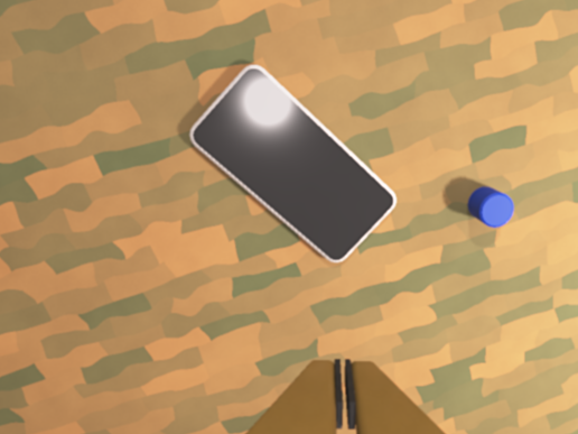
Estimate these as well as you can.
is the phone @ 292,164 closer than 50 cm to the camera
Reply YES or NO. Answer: YES
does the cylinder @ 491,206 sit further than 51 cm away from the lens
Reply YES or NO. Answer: NO
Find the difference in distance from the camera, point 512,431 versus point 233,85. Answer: by 9.7 cm
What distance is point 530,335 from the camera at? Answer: Around 41.4 cm.
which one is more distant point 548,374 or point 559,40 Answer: point 548,374
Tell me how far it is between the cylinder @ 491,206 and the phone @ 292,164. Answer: The distance is about 14.2 cm.
